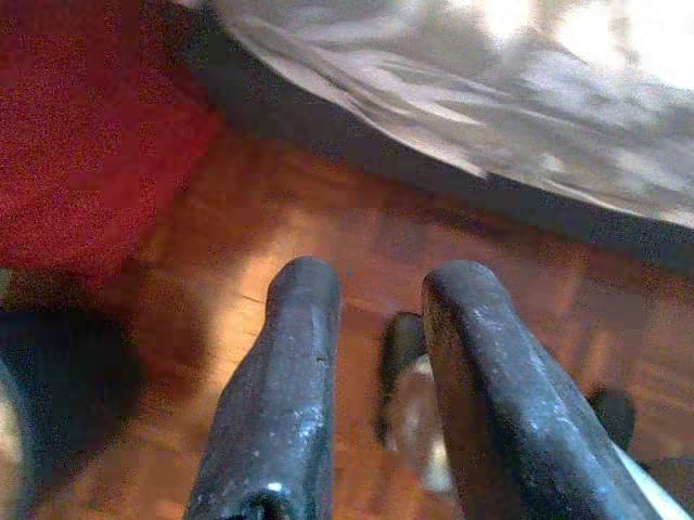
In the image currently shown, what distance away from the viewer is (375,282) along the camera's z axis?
2.183 ft

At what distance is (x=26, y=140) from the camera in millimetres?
431

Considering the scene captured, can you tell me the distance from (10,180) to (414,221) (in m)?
0.50

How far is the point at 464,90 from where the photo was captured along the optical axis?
0.35m

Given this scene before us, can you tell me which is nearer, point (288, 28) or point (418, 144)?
point (288, 28)

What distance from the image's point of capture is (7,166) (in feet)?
1.41

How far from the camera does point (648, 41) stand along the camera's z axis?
0.29m

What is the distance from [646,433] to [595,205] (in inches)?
16.43

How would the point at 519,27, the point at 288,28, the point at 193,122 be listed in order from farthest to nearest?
the point at 193,122
the point at 288,28
the point at 519,27

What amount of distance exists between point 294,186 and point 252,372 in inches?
24.75

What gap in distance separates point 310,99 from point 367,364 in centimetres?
39.2

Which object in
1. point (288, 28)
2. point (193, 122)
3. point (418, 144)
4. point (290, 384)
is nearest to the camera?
point (290, 384)

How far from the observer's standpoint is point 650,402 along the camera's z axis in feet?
2.17

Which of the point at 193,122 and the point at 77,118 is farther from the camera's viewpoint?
the point at 193,122

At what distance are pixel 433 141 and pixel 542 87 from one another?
0.464 feet

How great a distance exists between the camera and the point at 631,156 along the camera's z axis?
1.191 ft

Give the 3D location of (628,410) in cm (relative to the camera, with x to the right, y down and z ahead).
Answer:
(43.1, 22.9, 66.6)

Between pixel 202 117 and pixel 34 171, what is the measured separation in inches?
9.21

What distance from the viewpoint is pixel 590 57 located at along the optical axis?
0.971ft

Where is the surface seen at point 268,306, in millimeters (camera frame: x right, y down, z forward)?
(-15, 9, 83)

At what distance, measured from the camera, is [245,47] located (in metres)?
0.39

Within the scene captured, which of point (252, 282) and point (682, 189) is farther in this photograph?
point (252, 282)

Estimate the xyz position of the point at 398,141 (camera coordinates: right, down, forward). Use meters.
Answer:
(0.054, -0.129, 0.469)
